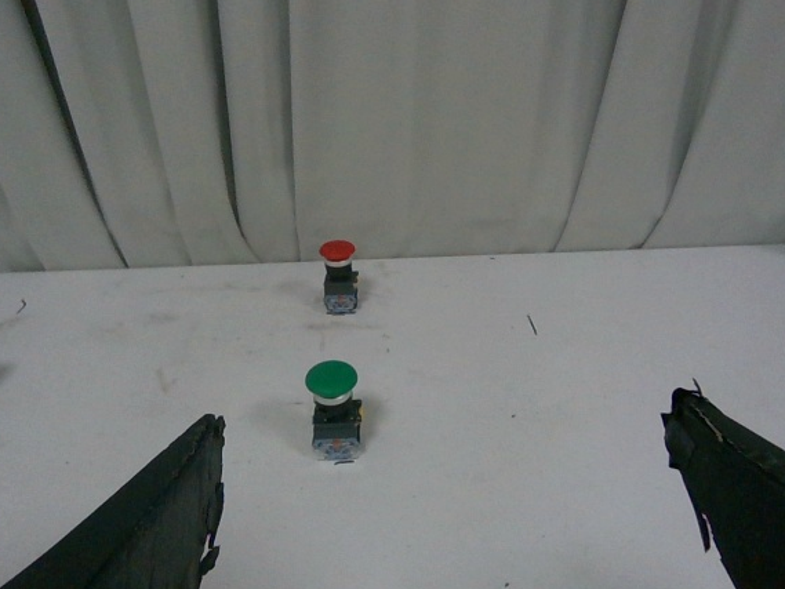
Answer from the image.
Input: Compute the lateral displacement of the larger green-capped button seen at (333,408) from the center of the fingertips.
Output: left by 43 mm
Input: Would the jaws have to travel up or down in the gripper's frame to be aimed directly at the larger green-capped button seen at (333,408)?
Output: down
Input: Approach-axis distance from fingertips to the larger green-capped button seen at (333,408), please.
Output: 226 mm
